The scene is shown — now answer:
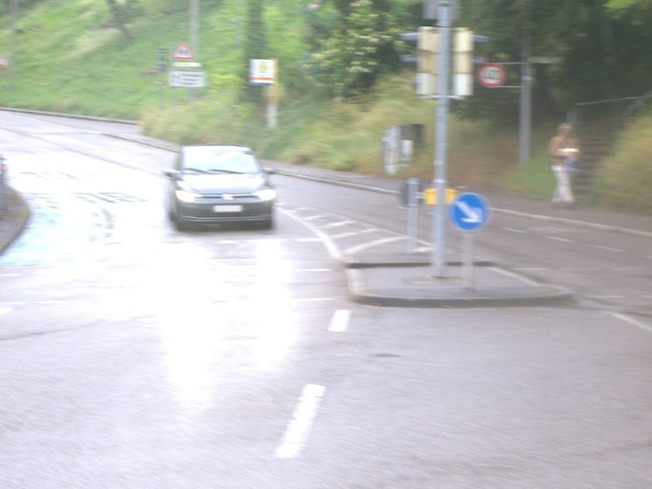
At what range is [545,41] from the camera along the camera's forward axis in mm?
46363

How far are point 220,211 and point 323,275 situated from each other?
8.90m

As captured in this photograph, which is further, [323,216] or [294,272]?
[323,216]

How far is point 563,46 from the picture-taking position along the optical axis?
1681 inches

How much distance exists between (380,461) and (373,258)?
1487 centimetres

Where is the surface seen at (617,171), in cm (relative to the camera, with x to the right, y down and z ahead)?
(615, -153, 3802)

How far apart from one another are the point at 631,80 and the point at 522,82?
5.10 meters

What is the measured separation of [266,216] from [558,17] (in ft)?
43.8

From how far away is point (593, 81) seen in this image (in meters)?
45.4

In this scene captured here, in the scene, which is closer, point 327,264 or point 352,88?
point 327,264

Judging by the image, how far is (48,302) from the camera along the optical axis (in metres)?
19.5

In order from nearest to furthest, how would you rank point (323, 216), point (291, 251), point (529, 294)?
point (529, 294), point (291, 251), point (323, 216)

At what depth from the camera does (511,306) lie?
59.9 feet

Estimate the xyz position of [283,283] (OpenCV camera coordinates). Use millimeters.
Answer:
(-505, 466, 21632)

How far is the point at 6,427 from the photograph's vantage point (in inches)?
426

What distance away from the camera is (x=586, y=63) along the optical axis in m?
45.5

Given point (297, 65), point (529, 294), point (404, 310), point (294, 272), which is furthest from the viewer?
point (297, 65)

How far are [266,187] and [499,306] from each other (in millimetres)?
13440

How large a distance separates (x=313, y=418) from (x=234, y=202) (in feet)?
67.7

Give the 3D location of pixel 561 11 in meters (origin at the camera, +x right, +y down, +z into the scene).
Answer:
(5.61, -5.52, 42.82)

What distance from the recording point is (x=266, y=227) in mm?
30130

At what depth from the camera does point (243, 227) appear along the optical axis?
99.0 ft

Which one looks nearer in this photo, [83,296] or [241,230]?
[83,296]
